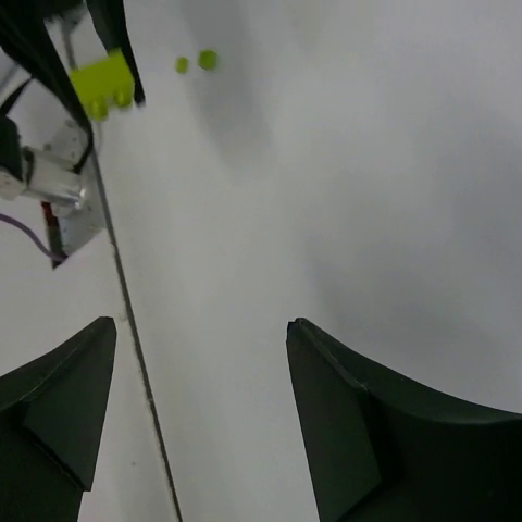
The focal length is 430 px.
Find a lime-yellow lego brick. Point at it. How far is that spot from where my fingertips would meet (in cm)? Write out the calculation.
Where the fingertips would meet: at (199, 328), depth: about 14.9 cm
Lime-yellow lego brick: at (104, 84), depth: about 23.6 cm
Ahead = object depth - fingertip depth = 23.6 - 14.9 = 8.7 cm
Right of the fingertips: about -5.4 cm
Down from the fingertips: about -12.2 cm
Total distance = sqrt(ahead^2 + right^2 + down^2) = sqrt(8.7^2 + (-5.4)^2 + (-12.2)^2) = 15.9 cm
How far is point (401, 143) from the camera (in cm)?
34.1
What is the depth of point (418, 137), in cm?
33.4
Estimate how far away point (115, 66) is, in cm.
23.6
